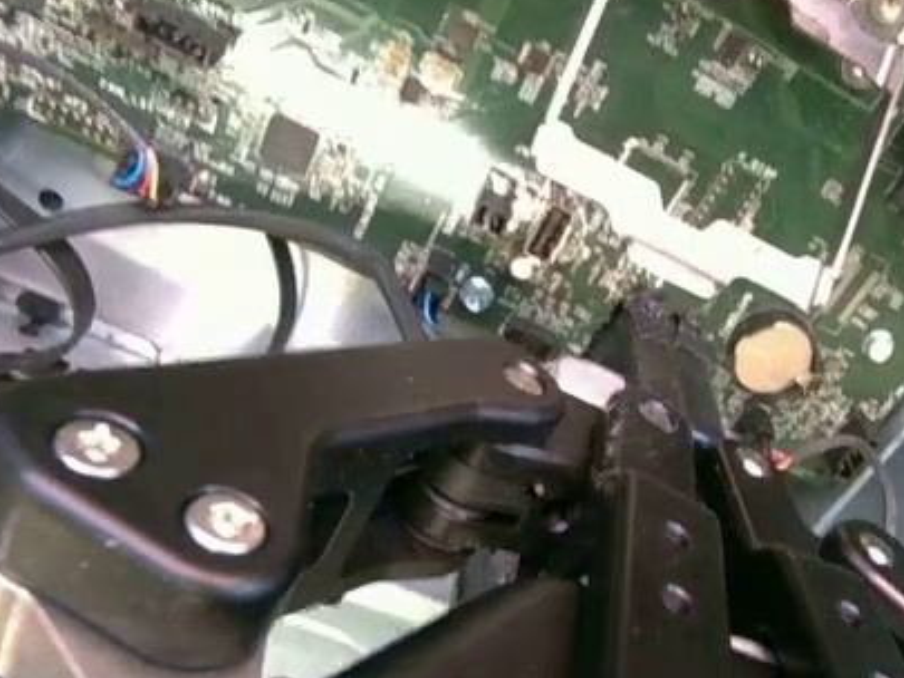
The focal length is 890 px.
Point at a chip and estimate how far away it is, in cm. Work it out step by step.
Pixel: (286, 150)
Edge pixels: (264, 135), (312, 159)
Size in pixels = √((312 − 264)² + (159 − 135)²) = 54 px
Real size ≈ 1.1 cm
Distance from the camera = focal length × real size ÷ size in pixels = 890 × 1.1 ÷ 54 = 18.1 cm
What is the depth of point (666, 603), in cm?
8.2
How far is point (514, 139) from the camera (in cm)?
19.4
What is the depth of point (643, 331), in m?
0.152
